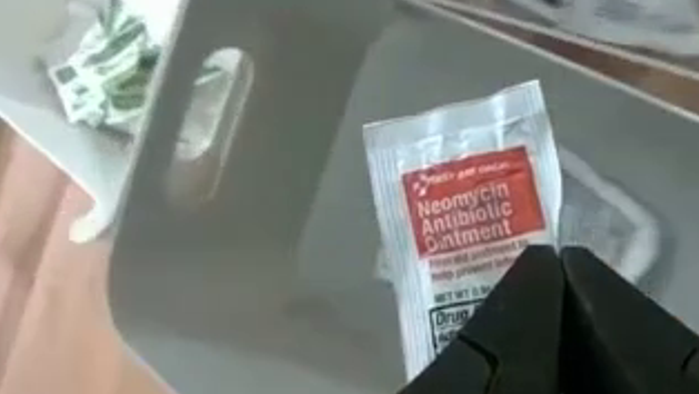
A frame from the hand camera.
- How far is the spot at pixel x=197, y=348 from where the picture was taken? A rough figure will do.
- ~25 centimeters
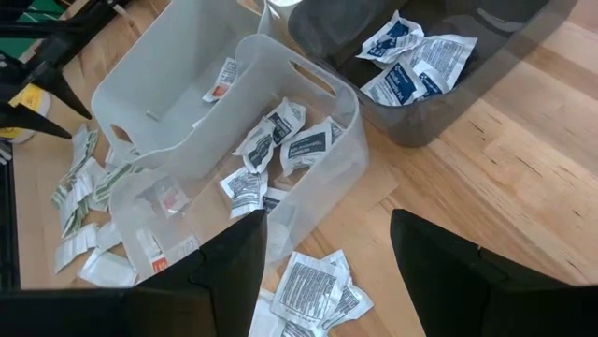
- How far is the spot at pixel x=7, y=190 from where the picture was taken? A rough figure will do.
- ~49 centimeters
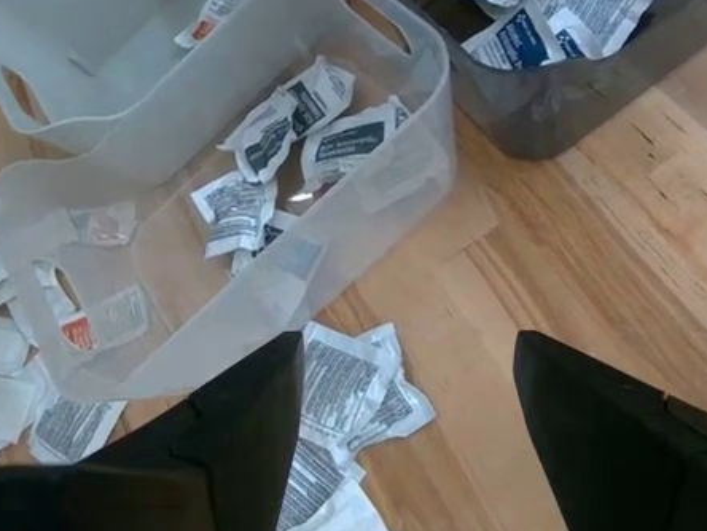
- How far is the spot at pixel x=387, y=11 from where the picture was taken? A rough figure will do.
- ~20 centimeters
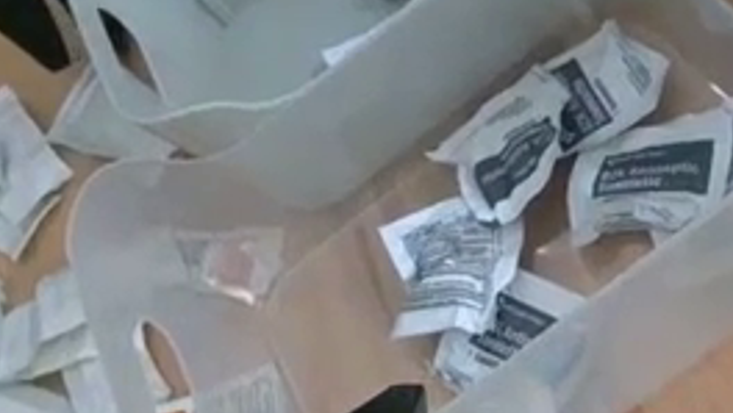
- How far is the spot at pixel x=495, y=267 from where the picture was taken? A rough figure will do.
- ~28 centimeters
